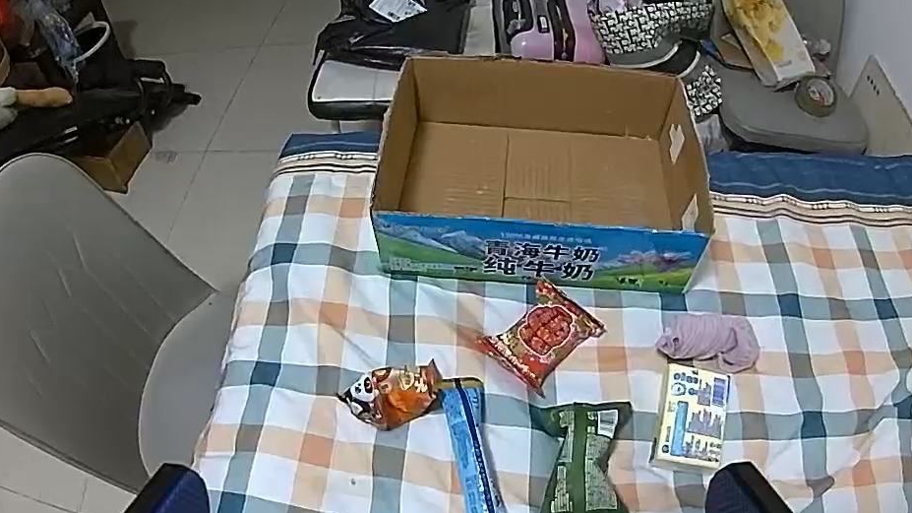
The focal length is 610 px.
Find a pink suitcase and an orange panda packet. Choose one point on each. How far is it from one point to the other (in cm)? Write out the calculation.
Pink suitcase: at (550, 25), depth ~ 131.6 cm
Orange panda packet: at (393, 396), depth ~ 53.7 cm
Gap in the image plane ~ 76.8 cm
Depth gap = 131.6 - 53.7 = 77.9 cm
Distance = sqrt(gap in the image plane**2 + depth gap**2) = sqrt(76.8**2 + 77.9**2) = 109.4 cm
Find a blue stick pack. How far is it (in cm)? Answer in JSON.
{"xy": [478, 473], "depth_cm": 50.2}
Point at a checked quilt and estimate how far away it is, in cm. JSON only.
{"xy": [845, 350], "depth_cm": 58.1}
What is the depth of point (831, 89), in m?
1.224
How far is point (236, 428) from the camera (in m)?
0.563
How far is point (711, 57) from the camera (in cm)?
135.5
